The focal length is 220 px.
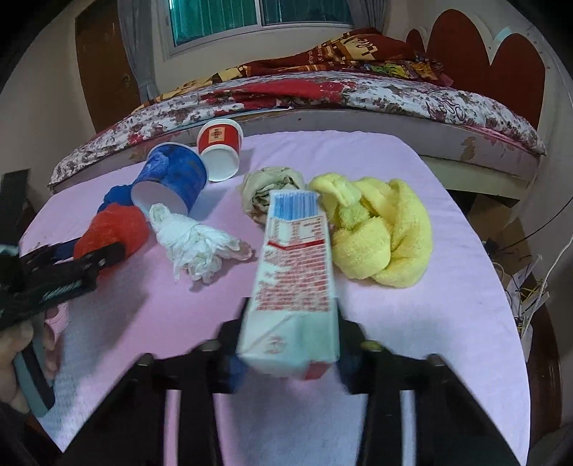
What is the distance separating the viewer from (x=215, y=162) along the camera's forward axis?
24.9 cm

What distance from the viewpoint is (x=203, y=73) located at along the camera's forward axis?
1.347 m

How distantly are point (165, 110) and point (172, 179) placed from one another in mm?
402

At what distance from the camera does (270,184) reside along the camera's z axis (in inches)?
6.18

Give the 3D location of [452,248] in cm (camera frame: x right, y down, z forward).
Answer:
(14.5, 0.2, 15.6)

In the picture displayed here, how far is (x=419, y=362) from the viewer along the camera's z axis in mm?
68

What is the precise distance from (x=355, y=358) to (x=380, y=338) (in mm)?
59

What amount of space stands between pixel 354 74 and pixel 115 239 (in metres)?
0.977

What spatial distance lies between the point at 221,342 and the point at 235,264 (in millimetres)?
97

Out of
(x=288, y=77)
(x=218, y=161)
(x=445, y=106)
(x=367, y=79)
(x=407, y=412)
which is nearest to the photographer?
(x=407, y=412)

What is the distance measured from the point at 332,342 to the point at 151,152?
0.246 metres

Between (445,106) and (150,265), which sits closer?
(150,265)

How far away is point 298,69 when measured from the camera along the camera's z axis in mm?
909

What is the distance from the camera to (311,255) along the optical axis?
111 mm

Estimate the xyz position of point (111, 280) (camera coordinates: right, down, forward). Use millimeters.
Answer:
(-188, 35, 175)

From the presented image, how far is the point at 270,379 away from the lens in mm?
111

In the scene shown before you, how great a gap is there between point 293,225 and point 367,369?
8.6 centimetres

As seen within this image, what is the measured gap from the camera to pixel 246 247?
0.170 meters

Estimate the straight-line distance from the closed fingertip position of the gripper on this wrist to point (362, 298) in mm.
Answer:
50

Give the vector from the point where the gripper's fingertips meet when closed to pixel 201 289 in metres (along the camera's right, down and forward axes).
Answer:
(-0.069, -0.003, 0.030)

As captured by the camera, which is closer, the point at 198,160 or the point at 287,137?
the point at 198,160

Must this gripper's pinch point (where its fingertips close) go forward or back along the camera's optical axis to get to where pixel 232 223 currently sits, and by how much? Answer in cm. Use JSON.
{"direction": "forward", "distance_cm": 7.9}

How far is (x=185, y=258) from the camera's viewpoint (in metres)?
0.146

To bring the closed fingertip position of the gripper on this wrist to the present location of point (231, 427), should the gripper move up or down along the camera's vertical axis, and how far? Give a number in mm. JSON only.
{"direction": "down", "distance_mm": 66}

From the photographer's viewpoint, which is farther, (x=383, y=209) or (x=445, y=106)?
(x=445, y=106)

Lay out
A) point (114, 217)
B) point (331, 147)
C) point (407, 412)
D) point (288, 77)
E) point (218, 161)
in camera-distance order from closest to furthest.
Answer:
1. point (407, 412)
2. point (114, 217)
3. point (218, 161)
4. point (331, 147)
5. point (288, 77)

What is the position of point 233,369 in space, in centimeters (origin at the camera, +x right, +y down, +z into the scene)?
(-2.1, 4.5, 7.1)
